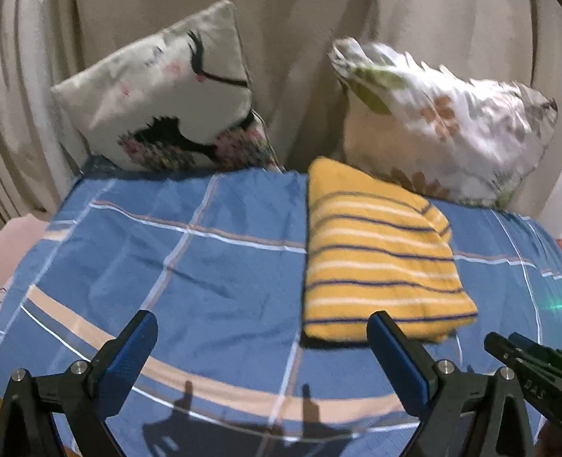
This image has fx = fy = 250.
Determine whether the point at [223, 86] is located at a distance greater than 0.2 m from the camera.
Yes
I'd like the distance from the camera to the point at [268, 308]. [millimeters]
About 273 mm
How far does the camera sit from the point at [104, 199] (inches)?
About 15.0 in
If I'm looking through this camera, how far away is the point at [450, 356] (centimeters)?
About 22.7 cm
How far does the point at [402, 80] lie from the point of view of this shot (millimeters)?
About 296 mm
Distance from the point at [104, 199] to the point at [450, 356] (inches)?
About 23.4 in
